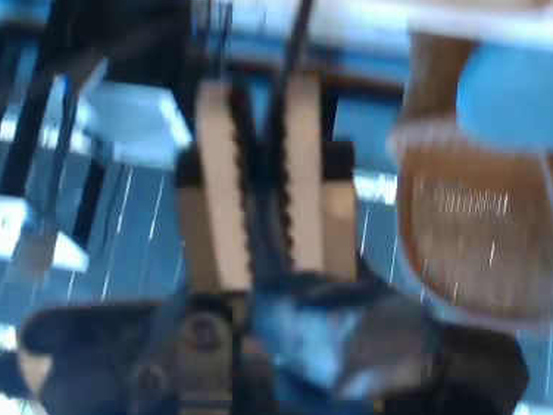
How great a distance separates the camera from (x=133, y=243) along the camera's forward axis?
312.0cm

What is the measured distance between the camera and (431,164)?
230.4 cm

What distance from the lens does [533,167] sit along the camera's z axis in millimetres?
2335

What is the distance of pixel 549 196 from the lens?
2332 millimetres

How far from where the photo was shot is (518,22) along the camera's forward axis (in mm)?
643

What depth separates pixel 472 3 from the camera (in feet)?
2.07
